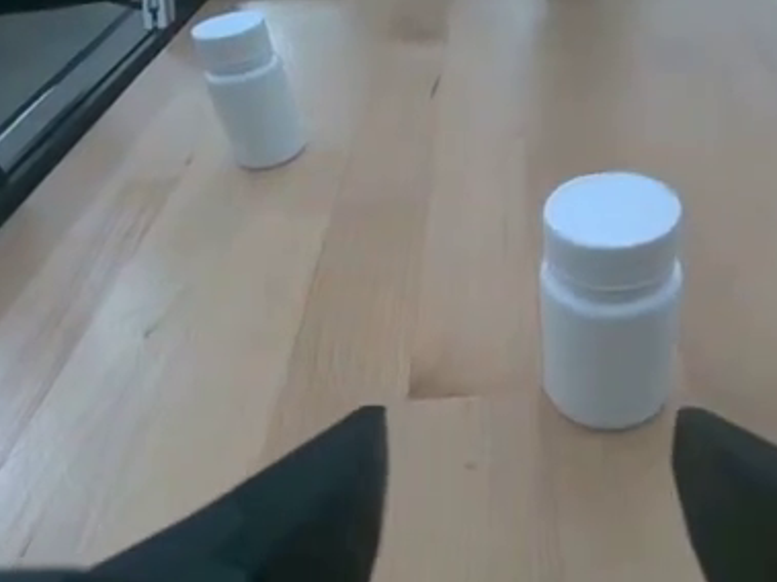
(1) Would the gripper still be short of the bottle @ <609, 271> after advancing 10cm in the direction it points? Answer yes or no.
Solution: no
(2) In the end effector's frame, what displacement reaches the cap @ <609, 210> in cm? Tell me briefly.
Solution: Roughly 2.5cm to the right, 2.6cm up and 8.4cm forward.
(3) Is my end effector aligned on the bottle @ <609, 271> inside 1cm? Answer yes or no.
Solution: no
